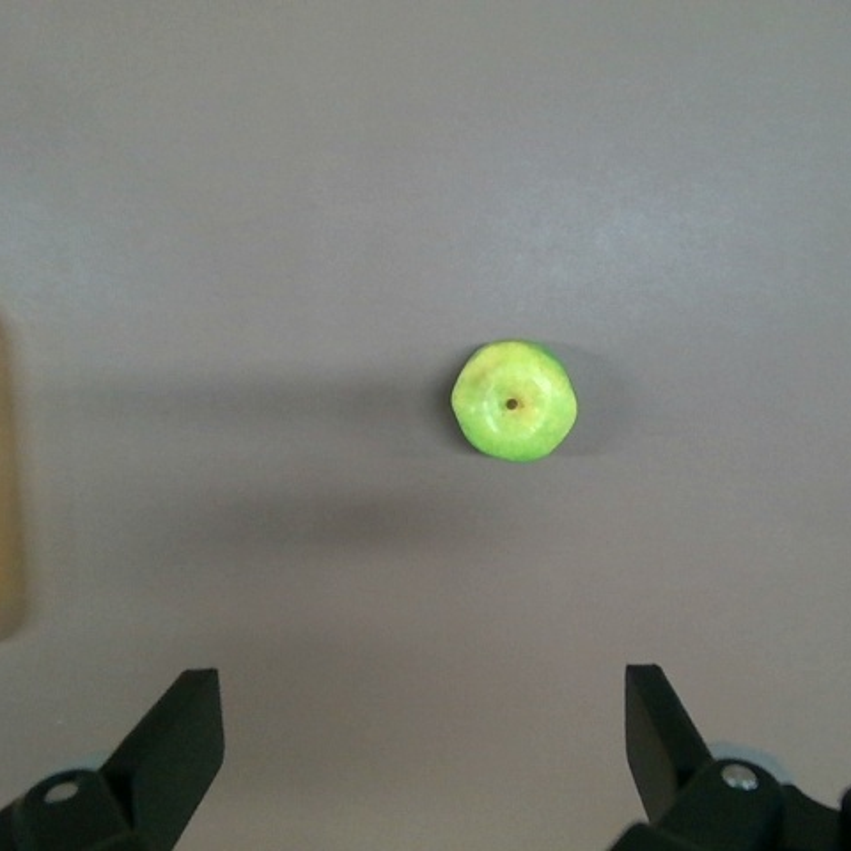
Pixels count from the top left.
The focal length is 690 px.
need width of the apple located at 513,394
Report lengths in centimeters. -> about 7.6 cm
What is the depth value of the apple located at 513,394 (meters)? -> about 0.414 m
